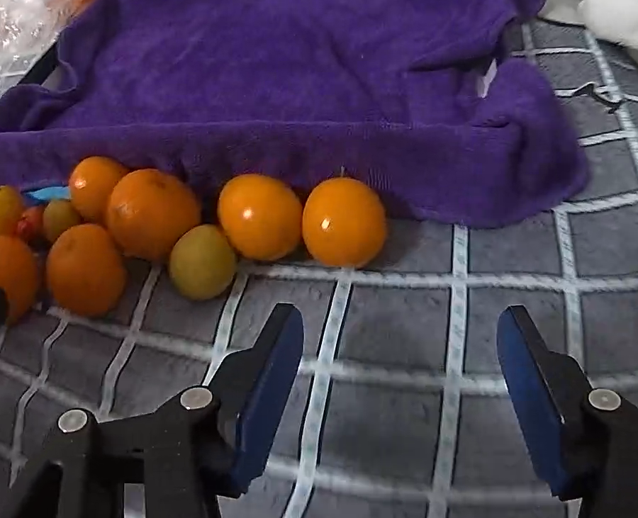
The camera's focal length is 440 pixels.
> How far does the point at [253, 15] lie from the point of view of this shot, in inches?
11.2 inches
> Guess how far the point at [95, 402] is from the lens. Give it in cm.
15.4 centimeters
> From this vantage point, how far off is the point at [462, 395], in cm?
13.3 centimeters
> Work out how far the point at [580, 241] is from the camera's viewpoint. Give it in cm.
15.2 centimeters
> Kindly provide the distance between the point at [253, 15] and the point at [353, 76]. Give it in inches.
4.9 inches
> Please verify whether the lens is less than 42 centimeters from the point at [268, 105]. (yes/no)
Yes
